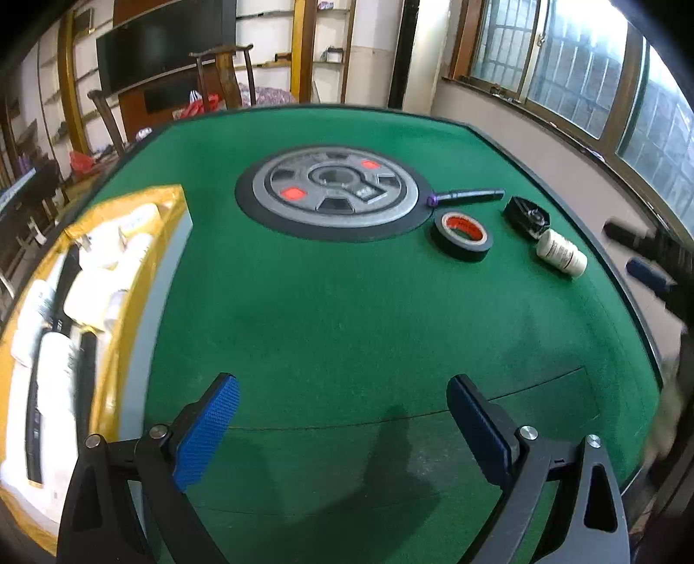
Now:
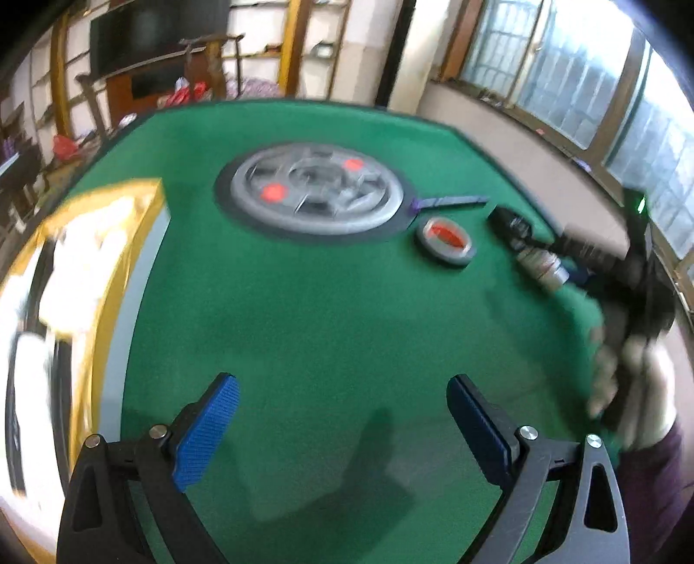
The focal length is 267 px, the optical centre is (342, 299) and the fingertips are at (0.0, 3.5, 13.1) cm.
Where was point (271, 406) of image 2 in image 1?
[289, 403]
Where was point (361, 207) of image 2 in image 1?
[380, 203]
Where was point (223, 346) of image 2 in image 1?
[245, 343]
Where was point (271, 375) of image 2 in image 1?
[291, 372]
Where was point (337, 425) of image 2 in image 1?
[356, 422]
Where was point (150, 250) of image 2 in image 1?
[174, 251]
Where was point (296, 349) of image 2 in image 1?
[317, 344]
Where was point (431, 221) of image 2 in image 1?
[447, 215]
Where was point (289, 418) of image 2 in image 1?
[308, 416]
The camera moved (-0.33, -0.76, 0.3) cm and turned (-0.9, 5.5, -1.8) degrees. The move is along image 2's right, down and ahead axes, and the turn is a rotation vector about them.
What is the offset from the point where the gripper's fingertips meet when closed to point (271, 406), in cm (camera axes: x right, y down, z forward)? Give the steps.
Same point in image 1: (289, 403)
Lens distortion: too large to triangulate
Depth by eye ≈ 13.7 cm
Right of the camera ≈ -4.0 cm
Down from the camera ≈ 6.0 cm
From the fingertips = (right, down, depth) - fingertips = (-4.0, 6.0, 13.7) - (0.0, 3.5, 13.1) = (-4.0, 2.5, 0.6) cm
Between the fingers? no
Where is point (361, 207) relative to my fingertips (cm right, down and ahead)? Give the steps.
Same point in image 1: (380, 203)
Lens distortion: small
With the camera's turn undone = (380, 203) rotated by (0.9, -5.5, 1.8) degrees = (357, 200)
Parallax in y = 200 - 207 = -7 px, too small to triangulate
Depth by eye ≈ 26.0 cm
Right of the camera ≈ 2.0 cm
Down from the camera ≈ -9.3 cm
From the fingertips = (right, down, depth) - fingertips = (2.0, -9.3, 26.0) - (0.0, 3.5, 13.1) = (2.0, -12.8, 12.9) cm
Between the fingers? no
